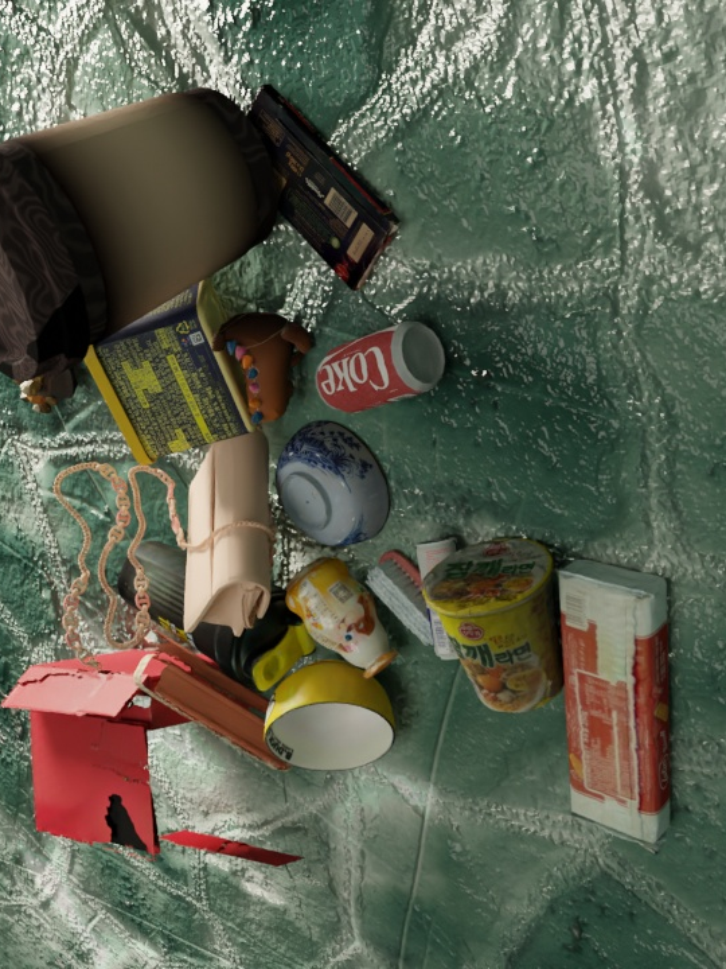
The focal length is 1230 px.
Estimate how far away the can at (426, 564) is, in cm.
98.1
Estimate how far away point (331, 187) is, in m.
0.918
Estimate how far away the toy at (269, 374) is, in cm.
99.1
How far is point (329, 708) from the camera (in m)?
1.081
